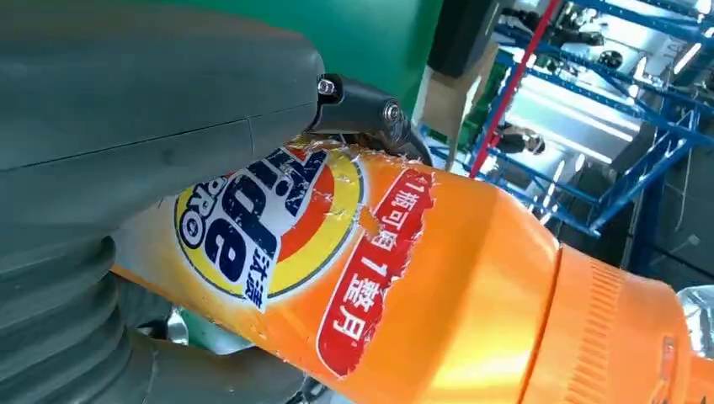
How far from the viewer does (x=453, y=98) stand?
90.0cm
